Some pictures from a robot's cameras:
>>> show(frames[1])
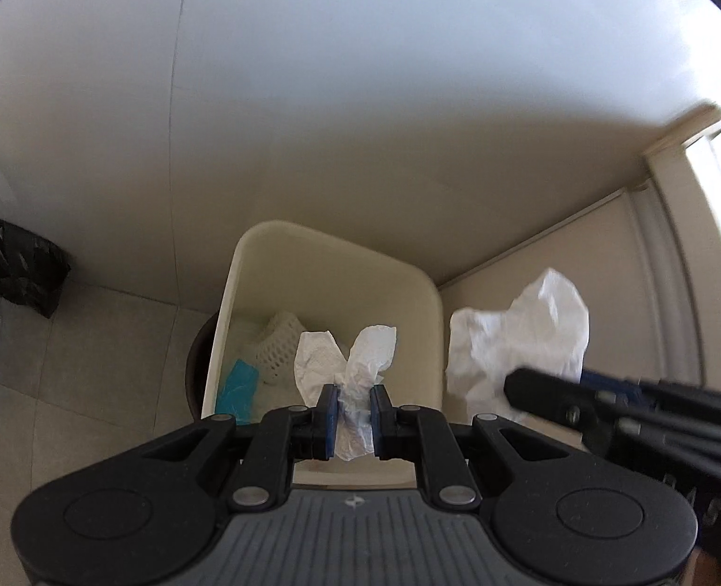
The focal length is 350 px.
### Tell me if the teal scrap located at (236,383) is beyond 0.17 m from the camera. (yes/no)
Yes.

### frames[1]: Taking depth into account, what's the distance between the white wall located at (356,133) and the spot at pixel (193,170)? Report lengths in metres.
0.146 m.

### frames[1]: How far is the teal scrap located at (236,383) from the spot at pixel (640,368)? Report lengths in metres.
0.389 m.

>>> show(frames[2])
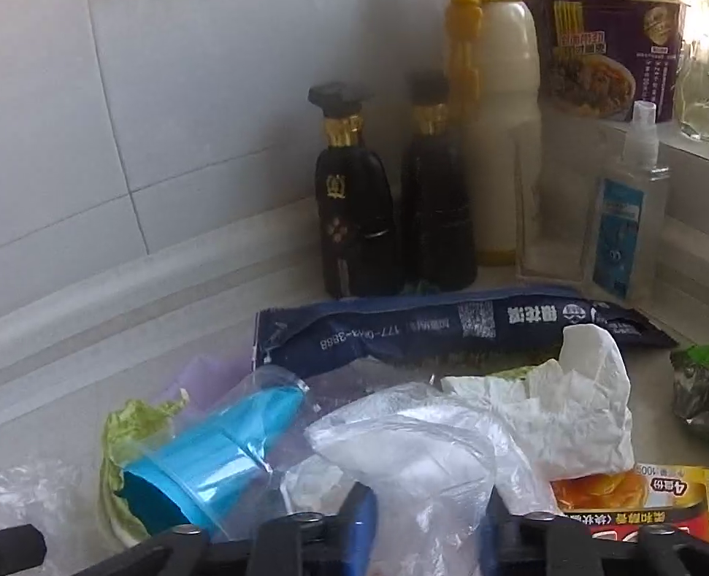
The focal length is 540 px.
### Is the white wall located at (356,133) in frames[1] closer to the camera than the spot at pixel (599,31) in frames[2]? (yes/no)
Yes.

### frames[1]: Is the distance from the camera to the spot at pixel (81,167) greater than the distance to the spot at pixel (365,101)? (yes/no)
Yes.

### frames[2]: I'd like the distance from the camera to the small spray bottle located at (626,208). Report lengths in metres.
0.319 m.

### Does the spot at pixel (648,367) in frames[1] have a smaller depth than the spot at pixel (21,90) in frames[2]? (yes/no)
Yes.

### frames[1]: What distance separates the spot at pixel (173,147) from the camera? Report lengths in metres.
0.235 m.

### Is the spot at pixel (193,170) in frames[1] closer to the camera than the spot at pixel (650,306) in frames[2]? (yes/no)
Yes.

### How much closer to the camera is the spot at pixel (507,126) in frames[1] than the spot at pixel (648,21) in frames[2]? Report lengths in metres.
0.120 m.

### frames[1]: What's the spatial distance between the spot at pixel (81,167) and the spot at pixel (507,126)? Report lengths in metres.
0.374 m.

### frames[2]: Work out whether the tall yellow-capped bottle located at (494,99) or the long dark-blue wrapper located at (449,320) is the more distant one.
The tall yellow-capped bottle.

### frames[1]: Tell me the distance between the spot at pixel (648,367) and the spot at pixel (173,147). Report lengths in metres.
0.396 m.

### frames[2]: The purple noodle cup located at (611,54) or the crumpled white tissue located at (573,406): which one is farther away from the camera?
The purple noodle cup.

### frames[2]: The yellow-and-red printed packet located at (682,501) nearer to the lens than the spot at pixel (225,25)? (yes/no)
Yes.

